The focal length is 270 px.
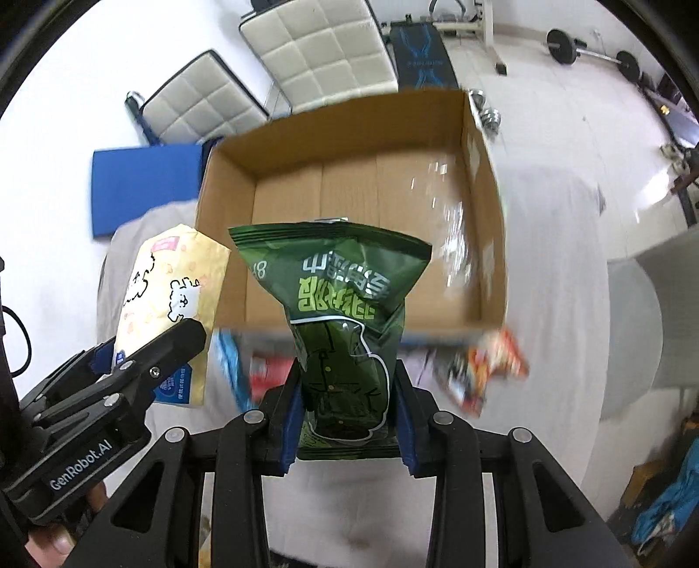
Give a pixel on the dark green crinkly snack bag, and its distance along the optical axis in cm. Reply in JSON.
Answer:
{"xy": [345, 323], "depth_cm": 9.0}

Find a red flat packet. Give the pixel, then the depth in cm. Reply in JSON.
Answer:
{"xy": [269, 369], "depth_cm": 33.7}

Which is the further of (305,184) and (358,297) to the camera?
(305,184)

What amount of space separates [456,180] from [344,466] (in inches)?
15.51

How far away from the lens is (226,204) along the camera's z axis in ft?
1.08

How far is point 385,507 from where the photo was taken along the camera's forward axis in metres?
0.28

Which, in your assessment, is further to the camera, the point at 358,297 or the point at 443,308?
the point at 443,308

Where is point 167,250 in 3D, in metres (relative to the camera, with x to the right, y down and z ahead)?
(-0.096, -0.024, 0.119)

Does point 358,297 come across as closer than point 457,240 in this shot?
Yes

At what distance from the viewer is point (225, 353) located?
1.207 ft

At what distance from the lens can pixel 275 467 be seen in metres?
0.06

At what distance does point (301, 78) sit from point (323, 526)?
113.8 centimetres

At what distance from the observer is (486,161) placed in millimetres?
197

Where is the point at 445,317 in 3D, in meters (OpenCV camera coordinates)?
(0.108, 0.024, 0.289)

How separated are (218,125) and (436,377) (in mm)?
1006

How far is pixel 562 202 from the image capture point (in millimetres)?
253

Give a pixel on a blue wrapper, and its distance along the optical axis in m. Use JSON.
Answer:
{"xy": [230, 363], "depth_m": 0.364}

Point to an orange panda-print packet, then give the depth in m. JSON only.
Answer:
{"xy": [489, 367], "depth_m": 0.265}

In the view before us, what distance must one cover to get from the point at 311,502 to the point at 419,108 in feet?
1.75

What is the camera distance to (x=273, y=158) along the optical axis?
1.114 ft

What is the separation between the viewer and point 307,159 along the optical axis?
13.72 inches
